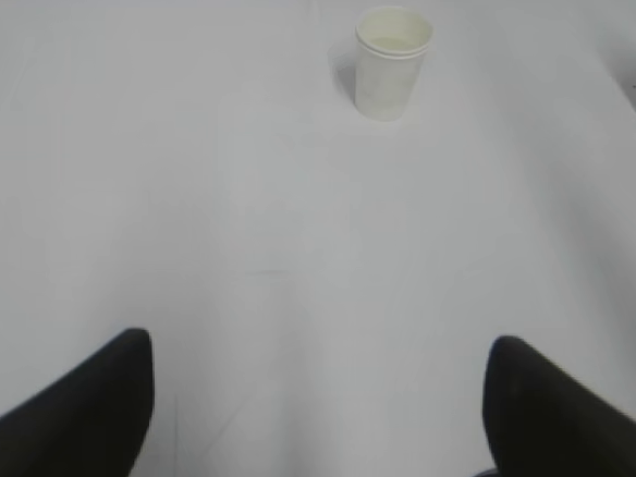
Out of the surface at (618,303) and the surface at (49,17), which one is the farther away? The surface at (49,17) is further.
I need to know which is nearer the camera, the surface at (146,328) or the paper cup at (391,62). I'd say the surface at (146,328).
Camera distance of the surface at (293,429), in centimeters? The depth is 34.0 centimetres.
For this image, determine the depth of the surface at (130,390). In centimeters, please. Maybe 10.6 centimetres.
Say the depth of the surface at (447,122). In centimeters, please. The camera is 52.5 centimetres from the surface at (447,122).
